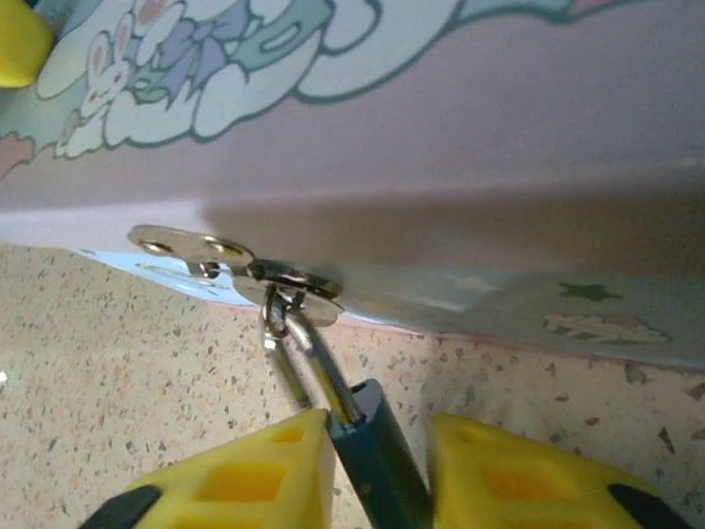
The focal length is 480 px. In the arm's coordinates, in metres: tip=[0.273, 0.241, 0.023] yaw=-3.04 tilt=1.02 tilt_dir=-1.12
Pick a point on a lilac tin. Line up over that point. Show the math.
Lilac tin: pixel (494, 121)
Spot straight below the gripper: (380, 435)
Error right in the picture ≈ 0.044 m
Error up in the picture ≈ 0.013 m
Picture right, in the arm's axes = (cos(yaw), sin(yaw)) = (cos(-3.04), sin(-3.04)) = (-0.995, -0.101)
Picture up, in the arm's axes = (-sin(yaw), cos(yaw)) = (0.101, -0.995)
Move = error right · picture right + error up · picture up = 0.044 · (-0.995, -0.101) + 0.013 · (0.101, -0.995) = (-0.042, -0.017) m
Target = tip + move = (0.273, 0.241) + (-0.042, -0.017) = (0.231, 0.224) m
Distance to move = √((-0.042)² + (-0.017)²) = 0.045 m
Lined up before moving (within 0.02 m)? 0.045 ≥ 0.02, so no
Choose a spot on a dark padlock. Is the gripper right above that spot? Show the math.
Dark padlock: pixel (374, 467)
Spot straight below the gripper: (380, 435)
Error right in the picture ≈ 0.005 m
Error up in the picture ≈ -0.007 m
Picture right, in the arm's axes = (cos(yaw), sin(yaw)) = (cos(-3.04), sin(-3.04)) = (-0.995, -0.101)
Picture up, in the arm's axes = (-sin(yaw), cos(yaw)) = (0.101, -0.995)
Move = error right · picture right + error up · picture up = 0.005 · (-0.995, -0.101) + (-0.007) · (0.101, -0.995) = (-0.006, 0.006) m
Target = tip + move = (0.273, 0.241) + (-0.006, 0.006) = (0.267, 0.247) m
Distance to move = √((-0.006)² + 0.006²) = 0.008 m
Lined up (within 0.02 m)? 0.008 < 0.02, so yes
